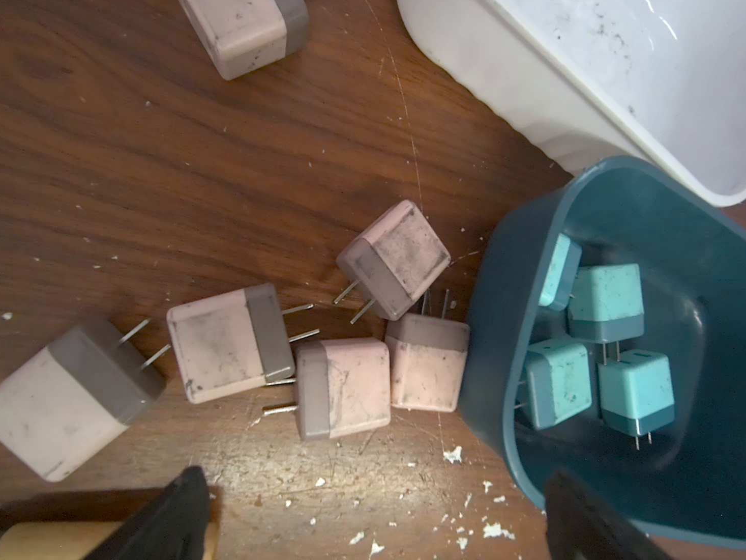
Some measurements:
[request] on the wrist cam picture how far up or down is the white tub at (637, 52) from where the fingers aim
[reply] up 110 mm
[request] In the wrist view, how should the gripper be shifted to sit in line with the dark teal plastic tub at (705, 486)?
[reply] right 238 mm, then down 148 mm
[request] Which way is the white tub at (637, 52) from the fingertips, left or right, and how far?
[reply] right 192 mm
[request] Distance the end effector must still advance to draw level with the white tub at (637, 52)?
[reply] 226 mm
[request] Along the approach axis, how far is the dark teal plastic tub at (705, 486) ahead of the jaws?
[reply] 90 mm
